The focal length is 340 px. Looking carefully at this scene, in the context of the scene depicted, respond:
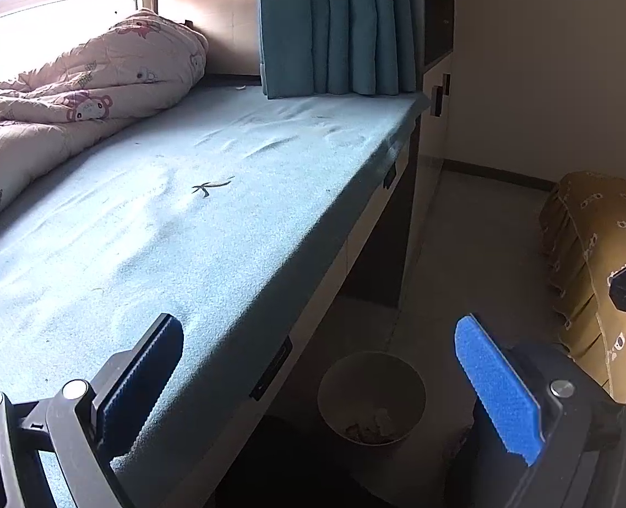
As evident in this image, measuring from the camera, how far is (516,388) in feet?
0.224

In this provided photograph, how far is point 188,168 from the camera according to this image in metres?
0.419

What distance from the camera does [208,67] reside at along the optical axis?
89.4 centimetres

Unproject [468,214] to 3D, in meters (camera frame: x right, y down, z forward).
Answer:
(0.839, -0.203, 1.696)

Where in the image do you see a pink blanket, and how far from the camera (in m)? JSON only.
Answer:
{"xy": [49, 109], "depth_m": 0.440}

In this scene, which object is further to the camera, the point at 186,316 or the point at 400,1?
the point at 400,1

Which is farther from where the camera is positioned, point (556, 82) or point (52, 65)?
point (556, 82)

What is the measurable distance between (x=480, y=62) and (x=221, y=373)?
7.200ft

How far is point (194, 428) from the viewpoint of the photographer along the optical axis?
180mm

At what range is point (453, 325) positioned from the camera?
3.747 ft

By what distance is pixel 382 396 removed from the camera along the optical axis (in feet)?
2.807

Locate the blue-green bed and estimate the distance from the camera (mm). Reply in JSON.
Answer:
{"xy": [115, 257], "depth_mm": 273}

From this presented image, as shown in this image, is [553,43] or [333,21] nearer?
[333,21]

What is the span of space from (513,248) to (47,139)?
1.762 meters

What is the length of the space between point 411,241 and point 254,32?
84.7cm

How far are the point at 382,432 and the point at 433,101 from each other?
42.68 inches

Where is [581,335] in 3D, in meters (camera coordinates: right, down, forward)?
(0.836, 0.276, 0.799)

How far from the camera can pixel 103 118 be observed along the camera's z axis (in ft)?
1.848

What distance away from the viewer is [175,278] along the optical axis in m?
0.251
